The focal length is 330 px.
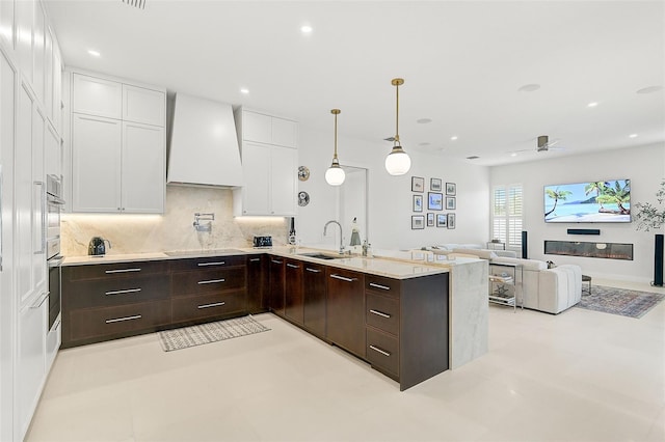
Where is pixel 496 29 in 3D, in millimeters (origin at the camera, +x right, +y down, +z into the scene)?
(1403, -1643, 2822)

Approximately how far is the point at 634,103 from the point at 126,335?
278 inches

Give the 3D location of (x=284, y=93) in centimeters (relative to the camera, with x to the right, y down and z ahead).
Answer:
(-62, -164, 425)

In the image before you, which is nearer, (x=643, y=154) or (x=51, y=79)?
(x=51, y=79)

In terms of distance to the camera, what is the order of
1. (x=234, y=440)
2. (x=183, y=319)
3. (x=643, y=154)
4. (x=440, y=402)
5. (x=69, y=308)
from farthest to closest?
(x=643, y=154) > (x=183, y=319) > (x=69, y=308) > (x=440, y=402) > (x=234, y=440)

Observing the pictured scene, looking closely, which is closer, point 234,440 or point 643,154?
point 234,440

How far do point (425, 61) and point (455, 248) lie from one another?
401 centimetres

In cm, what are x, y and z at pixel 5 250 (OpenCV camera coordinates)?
(-158, 14, 159)

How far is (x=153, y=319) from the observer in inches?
147

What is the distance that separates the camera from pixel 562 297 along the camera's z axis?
4.67m

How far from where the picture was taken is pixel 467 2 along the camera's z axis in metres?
2.47

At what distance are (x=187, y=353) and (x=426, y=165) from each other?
255 inches

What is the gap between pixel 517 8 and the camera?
2541mm

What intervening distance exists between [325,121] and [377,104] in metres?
1.11

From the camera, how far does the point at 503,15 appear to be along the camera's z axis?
262 cm

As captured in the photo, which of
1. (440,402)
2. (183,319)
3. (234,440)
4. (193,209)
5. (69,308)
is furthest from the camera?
(193,209)

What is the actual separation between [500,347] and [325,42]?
349 cm

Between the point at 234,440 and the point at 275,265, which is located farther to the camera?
the point at 275,265

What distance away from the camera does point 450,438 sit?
1.99 metres

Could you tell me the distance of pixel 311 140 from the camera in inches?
229

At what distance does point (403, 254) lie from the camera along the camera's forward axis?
12.0ft

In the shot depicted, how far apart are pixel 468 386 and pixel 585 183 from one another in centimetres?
750

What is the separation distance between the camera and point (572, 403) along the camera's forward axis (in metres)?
2.38
